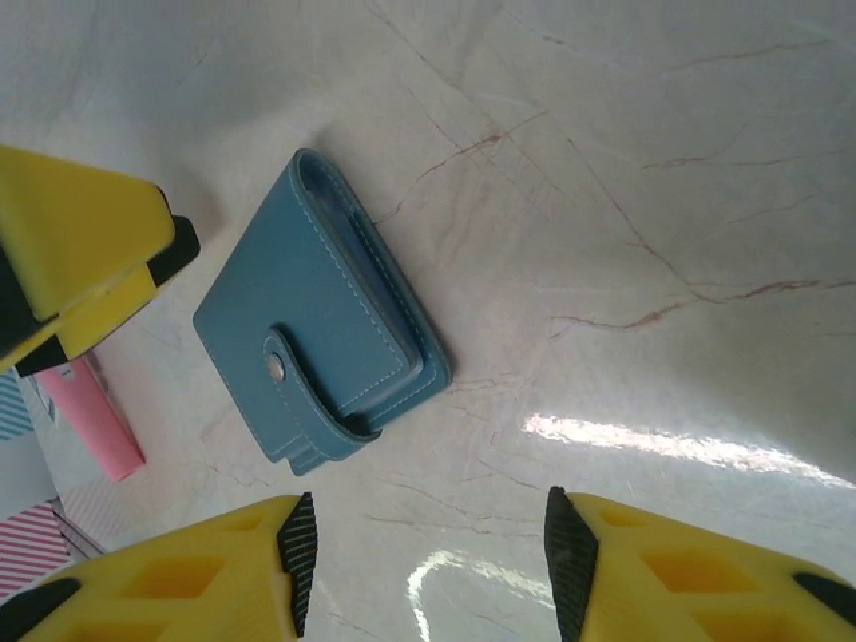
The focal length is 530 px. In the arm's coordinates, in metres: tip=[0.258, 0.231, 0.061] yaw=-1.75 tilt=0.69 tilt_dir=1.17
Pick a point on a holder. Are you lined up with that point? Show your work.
Holder: pixel (321, 348)
Spot straight below the gripper: (562, 410)
Gap right in the picture ~ -0.071 m
Gap up in the picture ~ 0.005 m
Picture right, in the arm's axes = (cos(yaw), sin(yaw)) = (cos(-1.75), sin(-1.75)) = (-0.178, -0.984)
Picture up, in the arm's axes = (-sin(yaw), cos(yaw)) = (0.984, -0.178)
Move = gap right * picture right + gap up * picture up = -0.071 * (-0.178, -0.984) + 0.005 * (0.984, -0.178) = (0.018, 0.069) m
New position = tip + move = (0.258, 0.231) + (0.018, 0.069) = (0.276, 0.300) m
Distance to move = sqrt(0.018**2 + 0.069**2) = 0.071 m
Lined up (within 0.02 m)? 0.071 >= 0.02, so no
